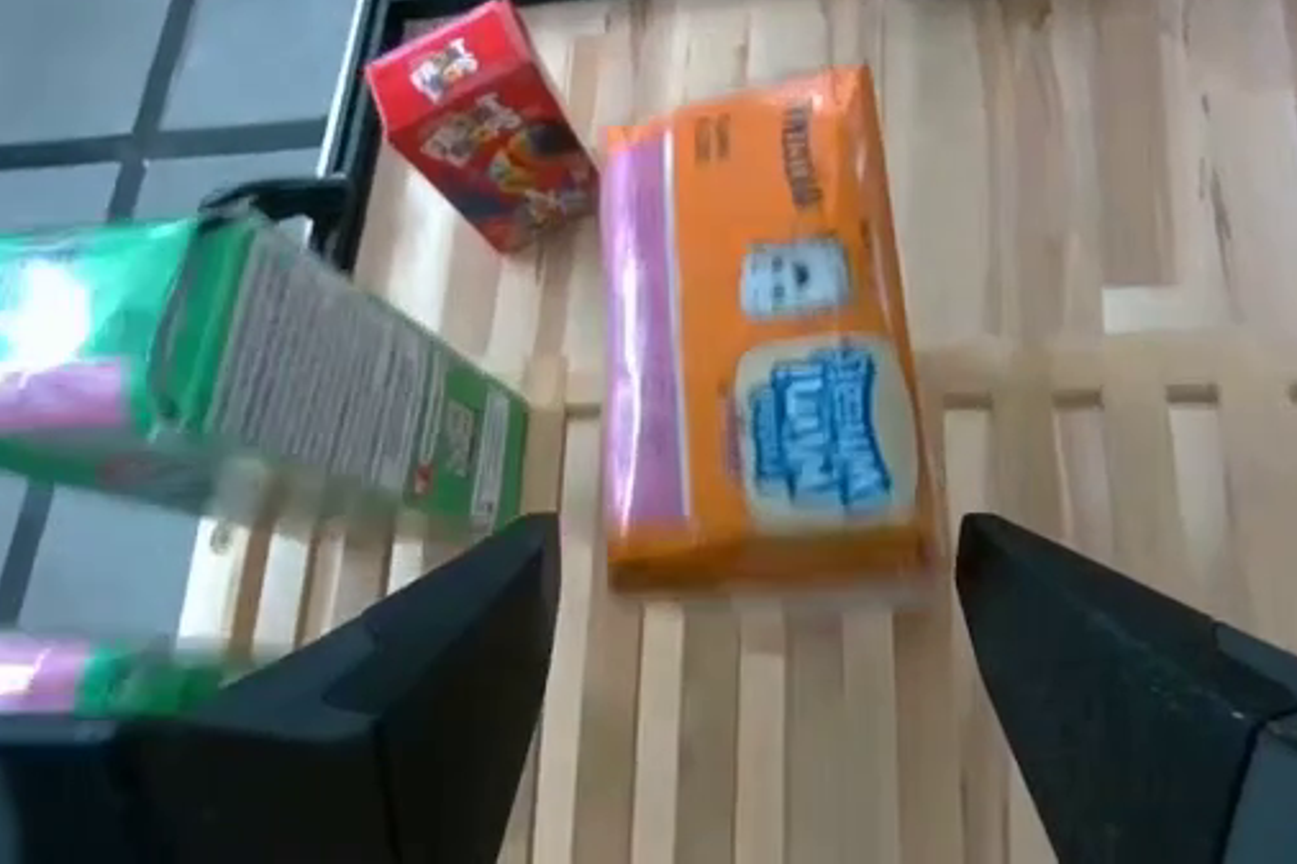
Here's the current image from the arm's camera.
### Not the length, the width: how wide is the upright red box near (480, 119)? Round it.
About 7 cm.

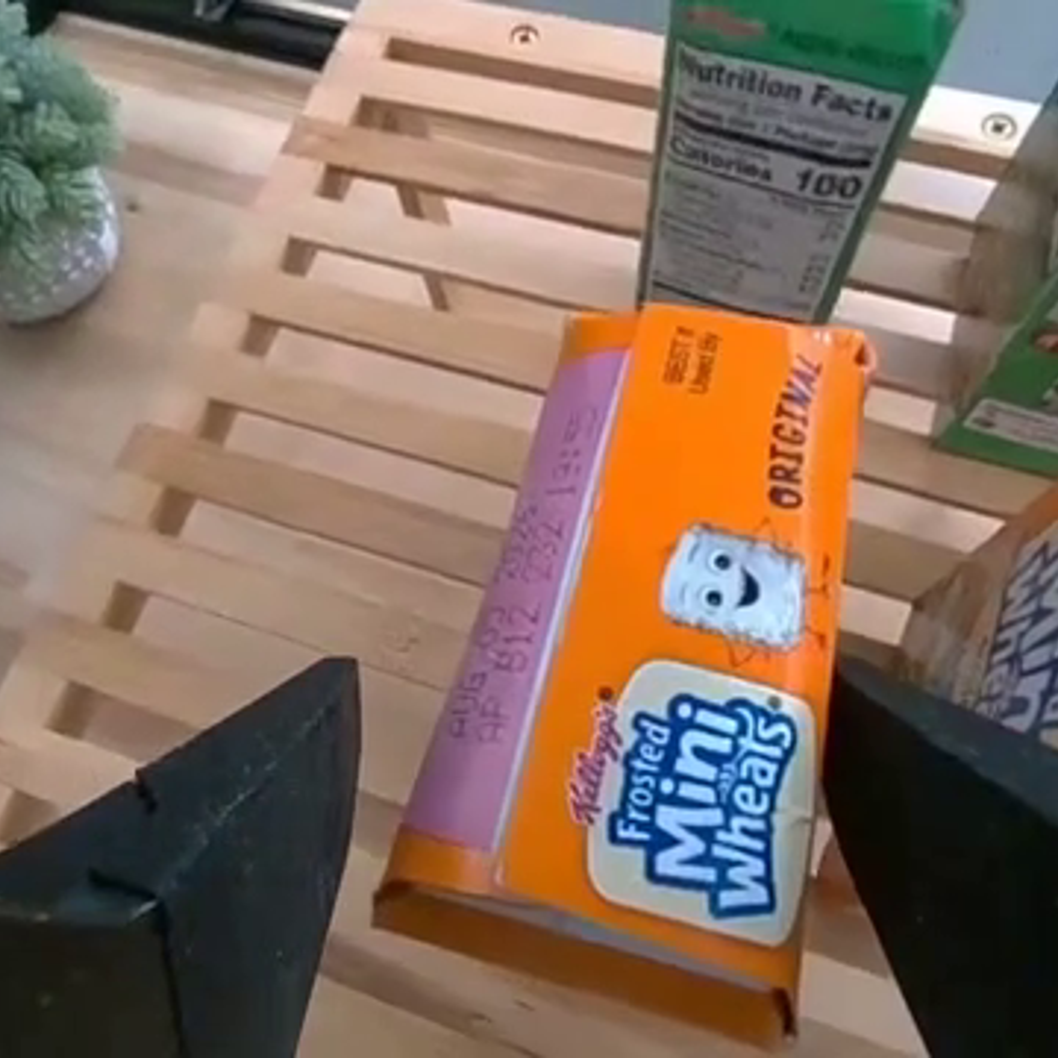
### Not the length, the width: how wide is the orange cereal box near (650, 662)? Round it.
About 4 cm.

